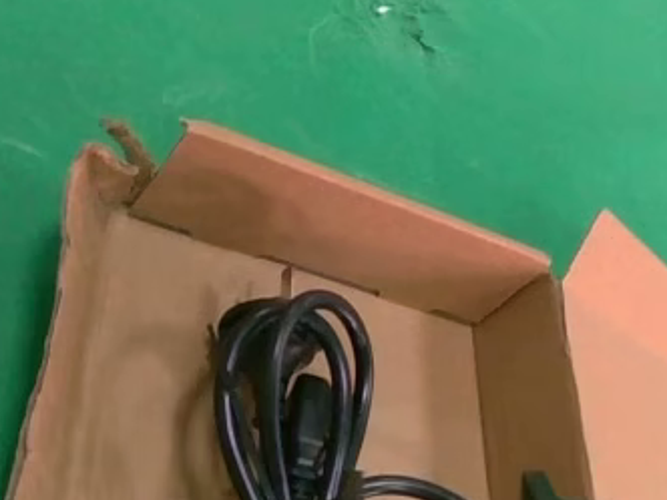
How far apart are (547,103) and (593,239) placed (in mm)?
170

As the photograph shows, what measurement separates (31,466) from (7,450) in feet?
0.142

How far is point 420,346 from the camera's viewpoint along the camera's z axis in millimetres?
353

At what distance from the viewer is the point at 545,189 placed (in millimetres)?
464

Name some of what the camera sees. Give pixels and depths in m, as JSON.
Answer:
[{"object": "box", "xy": [350, 229], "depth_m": 0.310}]

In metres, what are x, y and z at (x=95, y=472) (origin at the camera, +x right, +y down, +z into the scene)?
(-0.073, 0.069, 0.254)

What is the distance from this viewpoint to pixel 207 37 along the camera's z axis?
36.0cm

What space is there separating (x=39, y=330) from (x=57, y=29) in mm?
125

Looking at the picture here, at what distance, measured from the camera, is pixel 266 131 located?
0.357 metres

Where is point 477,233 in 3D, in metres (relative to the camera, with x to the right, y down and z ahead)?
(0.059, -0.007, 0.322)

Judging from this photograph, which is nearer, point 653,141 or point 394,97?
point 394,97

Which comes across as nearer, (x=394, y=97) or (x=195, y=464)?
(x=195, y=464)

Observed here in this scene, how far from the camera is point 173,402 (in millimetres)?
277

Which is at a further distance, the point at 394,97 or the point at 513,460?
the point at 394,97

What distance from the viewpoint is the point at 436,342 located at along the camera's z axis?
0.360m

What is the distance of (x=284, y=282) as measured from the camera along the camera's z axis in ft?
1.060

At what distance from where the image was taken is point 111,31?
330 mm

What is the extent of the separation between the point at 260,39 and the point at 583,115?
25.5 cm
